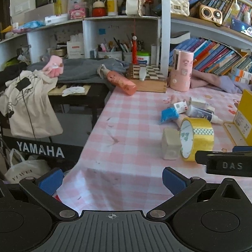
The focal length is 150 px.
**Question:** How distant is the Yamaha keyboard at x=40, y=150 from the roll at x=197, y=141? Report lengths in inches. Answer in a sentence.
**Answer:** The straight-line distance between the roll at x=197, y=141 and the Yamaha keyboard at x=40, y=150 is 37 inches.

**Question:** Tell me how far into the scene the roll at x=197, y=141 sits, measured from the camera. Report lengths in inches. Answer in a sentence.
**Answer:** The image puts the roll at x=197, y=141 at a depth of 10 inches.

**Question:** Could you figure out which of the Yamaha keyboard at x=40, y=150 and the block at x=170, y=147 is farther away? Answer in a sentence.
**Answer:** Seen from the camera, of the Yamaha keyboard at x=40, y=150 and the block at x=170, y=147 the further one is the Yamaha keyboard.

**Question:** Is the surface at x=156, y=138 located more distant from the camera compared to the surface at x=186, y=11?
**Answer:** no

